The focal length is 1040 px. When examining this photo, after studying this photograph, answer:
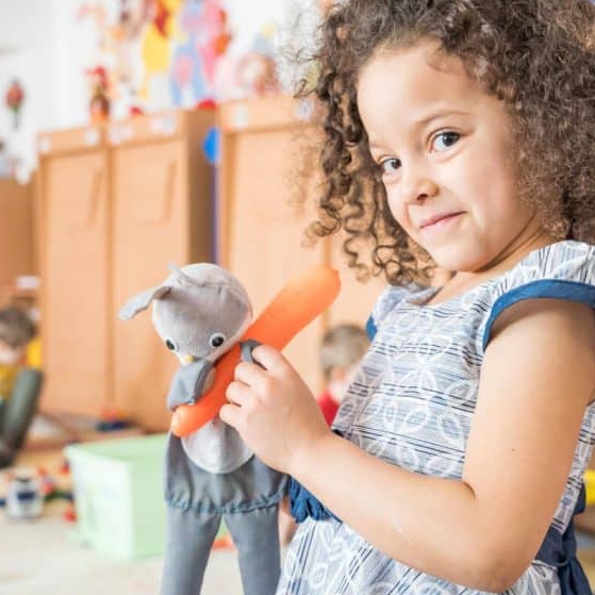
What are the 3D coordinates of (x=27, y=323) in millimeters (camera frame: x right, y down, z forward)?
(-861, 81, 3300)

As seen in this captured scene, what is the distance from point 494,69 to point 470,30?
29 millimetres

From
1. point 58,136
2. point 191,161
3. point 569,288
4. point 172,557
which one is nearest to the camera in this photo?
point 569,288

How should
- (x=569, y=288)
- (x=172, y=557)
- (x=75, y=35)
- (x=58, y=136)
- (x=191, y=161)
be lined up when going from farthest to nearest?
1. (x=75, y=35)
2. (x=58, y=136)
3. (x=191, y=161)
4. (x=172, y=557)
5. (x=569, y=288)

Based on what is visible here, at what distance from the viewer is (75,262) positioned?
145 inches

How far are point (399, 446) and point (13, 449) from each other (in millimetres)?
2658

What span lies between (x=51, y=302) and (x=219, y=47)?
1.13 m

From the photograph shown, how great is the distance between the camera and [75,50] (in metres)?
4.99

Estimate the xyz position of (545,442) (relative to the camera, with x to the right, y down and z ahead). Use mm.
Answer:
(135, 79, 574)

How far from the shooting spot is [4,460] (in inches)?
119

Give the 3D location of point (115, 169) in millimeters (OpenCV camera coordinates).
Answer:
(-615, -431, 3495)

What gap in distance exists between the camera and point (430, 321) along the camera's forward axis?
0.71 m

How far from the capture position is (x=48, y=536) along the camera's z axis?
2299 mm

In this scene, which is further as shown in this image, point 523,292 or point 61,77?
point 61,77

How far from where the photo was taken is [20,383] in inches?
125

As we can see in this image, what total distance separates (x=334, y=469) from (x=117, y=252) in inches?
115

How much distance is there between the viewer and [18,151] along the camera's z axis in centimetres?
535

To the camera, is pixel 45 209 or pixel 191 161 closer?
pixel 191 161

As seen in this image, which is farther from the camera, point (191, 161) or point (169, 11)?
point (169, 11)

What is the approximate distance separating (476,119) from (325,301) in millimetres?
206

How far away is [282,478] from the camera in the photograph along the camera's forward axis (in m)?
0.79

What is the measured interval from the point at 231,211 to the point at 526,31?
7.68 feet

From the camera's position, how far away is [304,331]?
105 inches
